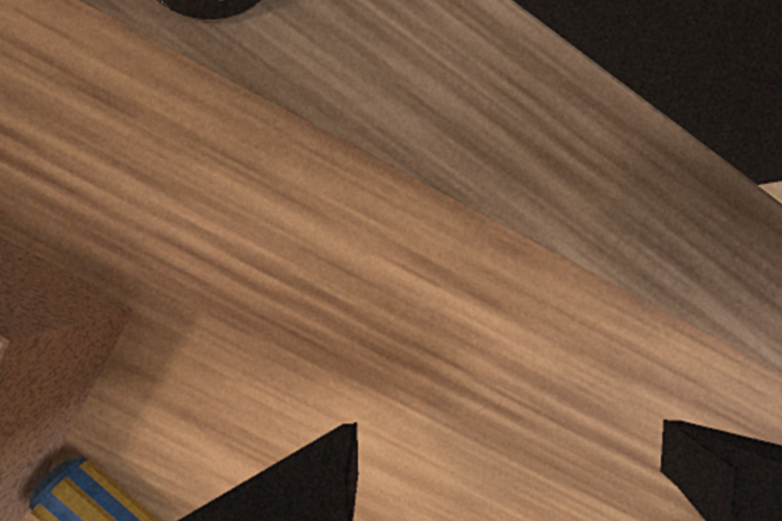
Distance from the claw tips to the screwdriver is estimated at thirteen centimetres.
To face the spot at pixel [141, 81] head-on, the arm should shift in its camera frame up.
The side offset from the fingertips to the spot at pixel [371, 383] works out to four centimetres to the left.
